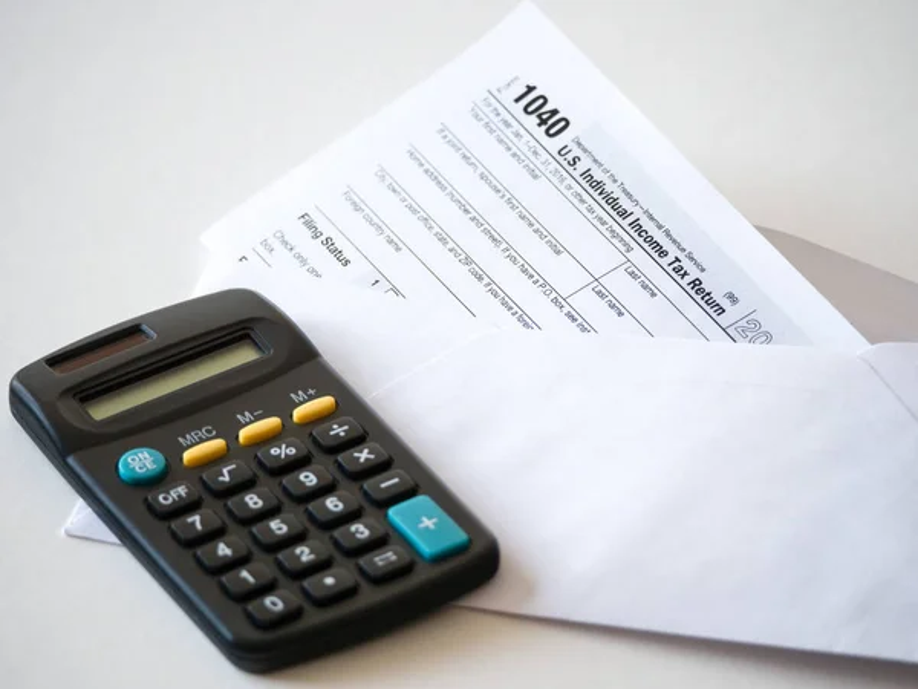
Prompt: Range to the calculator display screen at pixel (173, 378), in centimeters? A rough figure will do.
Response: 56 centimeters.

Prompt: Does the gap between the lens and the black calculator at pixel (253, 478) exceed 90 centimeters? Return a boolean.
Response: False

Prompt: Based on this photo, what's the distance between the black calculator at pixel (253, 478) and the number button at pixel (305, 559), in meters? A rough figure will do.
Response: 0.03 meters.

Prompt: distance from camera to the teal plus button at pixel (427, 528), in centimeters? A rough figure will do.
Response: 51 centimeters.

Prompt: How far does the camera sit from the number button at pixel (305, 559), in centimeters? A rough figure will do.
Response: 50 centimeters.

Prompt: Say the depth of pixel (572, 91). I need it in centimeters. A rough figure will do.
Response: 62 centimeters.

